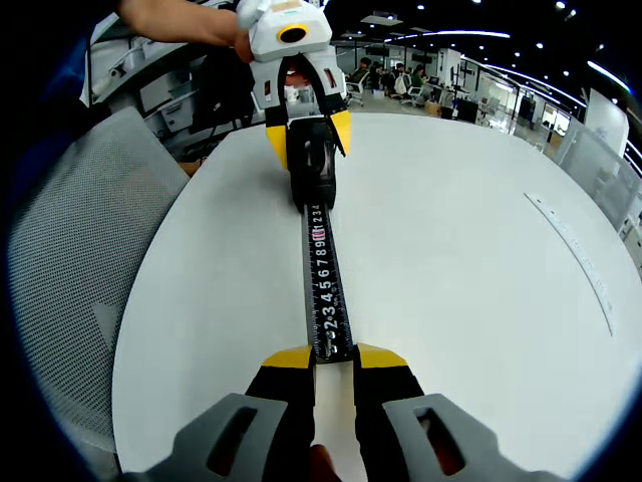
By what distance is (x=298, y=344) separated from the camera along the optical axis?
5.07 inches

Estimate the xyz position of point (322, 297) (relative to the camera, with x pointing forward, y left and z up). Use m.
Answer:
(0.135, 0.004, -0.034)

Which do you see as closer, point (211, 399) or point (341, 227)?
point (211, 399)

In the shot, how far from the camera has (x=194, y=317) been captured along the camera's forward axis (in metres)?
0.141

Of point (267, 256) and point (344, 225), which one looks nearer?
point (267, 256)

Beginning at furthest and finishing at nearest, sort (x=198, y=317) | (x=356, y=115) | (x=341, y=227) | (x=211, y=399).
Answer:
(x=356, y=115)
(x=341, y=227)
(x=198, y=317)
(x=211, y=399)

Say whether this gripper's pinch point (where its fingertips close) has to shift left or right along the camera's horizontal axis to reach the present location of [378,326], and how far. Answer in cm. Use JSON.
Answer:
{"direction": "right", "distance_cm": 3.0}

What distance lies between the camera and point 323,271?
0.149 meters

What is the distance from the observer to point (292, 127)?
184mm

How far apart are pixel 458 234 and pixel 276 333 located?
19.1 cm

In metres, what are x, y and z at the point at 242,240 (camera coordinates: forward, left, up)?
(0.196, 0.085, 0.005)

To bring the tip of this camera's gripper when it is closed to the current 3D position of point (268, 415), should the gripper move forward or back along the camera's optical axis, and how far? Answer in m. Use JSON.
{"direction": "back", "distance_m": 0.078}

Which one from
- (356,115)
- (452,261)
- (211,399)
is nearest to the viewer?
(211,399)

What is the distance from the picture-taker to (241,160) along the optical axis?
33.5cm

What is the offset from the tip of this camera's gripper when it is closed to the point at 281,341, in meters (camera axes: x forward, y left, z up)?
(0.004, 0.036, -0.002)

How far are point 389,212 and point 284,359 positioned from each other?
0.175m

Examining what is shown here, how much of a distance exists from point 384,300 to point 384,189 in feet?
0.476

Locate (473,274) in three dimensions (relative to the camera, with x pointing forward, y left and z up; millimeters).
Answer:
(155, -127, -25)

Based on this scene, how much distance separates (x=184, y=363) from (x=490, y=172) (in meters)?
0.489

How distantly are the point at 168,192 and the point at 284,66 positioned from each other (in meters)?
0.269

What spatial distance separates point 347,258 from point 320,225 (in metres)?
0.037

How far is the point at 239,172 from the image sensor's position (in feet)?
0.983

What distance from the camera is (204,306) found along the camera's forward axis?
14.8 centimetres

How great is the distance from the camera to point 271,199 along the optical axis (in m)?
0.239

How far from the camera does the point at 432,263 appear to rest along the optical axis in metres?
0.167

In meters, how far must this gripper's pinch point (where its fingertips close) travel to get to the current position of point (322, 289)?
0.037

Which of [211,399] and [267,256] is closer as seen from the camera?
[211,399]
